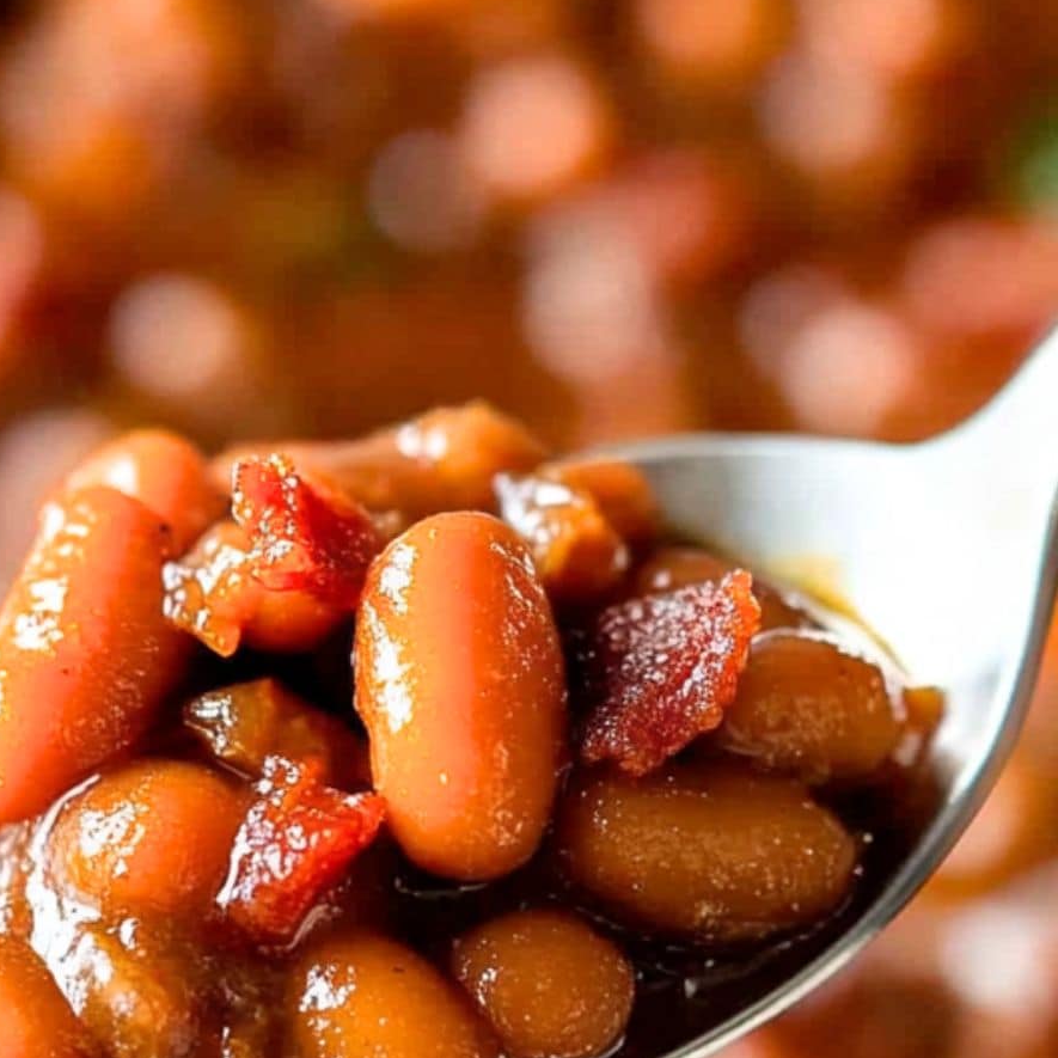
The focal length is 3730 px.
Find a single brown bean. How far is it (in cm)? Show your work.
Position in the image: (463, 693)
Opposite edges: (446, 513), (476, 879)
Size in the image = sqrt((476 - 446)^2 + (879 - 513)^2) = 367 px
True size ≈ 1.6 cm
Depth = focal length * true size / size in the image = 3730 * 1.6 / 367 = 16.3 cm
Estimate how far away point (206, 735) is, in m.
0.167
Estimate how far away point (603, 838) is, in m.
0.167
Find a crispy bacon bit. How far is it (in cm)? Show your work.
Position in the image: (665, 670)
Opposite edges: (592, 760), (745, 573)
Size in the image = sqrt((745 - 592)^2 + (760 - 573)^2) = 242 px
True size ≈ 1.1 cm
Depth = focal length * true size / size in the image = 3730 * 1.1 / 242 = 17.0 cm
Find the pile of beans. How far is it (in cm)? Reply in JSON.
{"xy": [338, 799], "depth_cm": 16.3}
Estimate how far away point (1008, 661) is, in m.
0.187
